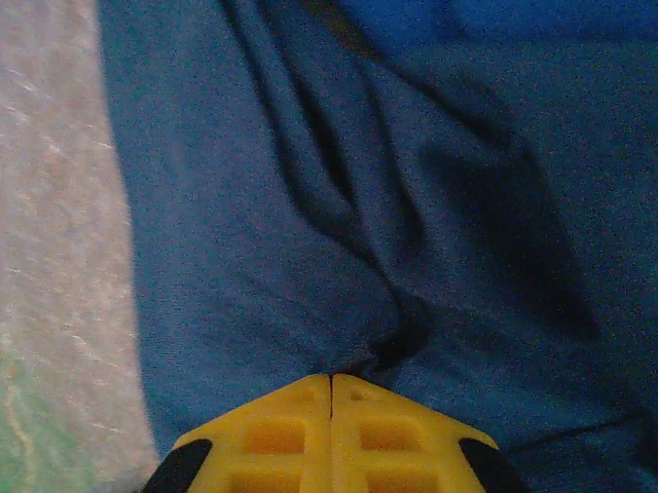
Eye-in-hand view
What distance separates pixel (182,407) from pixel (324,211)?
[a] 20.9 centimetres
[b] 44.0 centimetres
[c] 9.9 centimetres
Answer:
c
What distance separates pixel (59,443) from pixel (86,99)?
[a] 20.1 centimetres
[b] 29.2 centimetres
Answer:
a
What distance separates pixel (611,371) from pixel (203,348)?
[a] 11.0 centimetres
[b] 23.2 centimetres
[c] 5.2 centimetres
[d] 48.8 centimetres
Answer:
a
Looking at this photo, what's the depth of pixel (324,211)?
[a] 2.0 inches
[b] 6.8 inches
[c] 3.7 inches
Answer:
c
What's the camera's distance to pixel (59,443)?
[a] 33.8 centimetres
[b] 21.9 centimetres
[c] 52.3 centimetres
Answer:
b
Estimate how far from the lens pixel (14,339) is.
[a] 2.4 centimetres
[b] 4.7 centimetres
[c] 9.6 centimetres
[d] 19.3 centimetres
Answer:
d
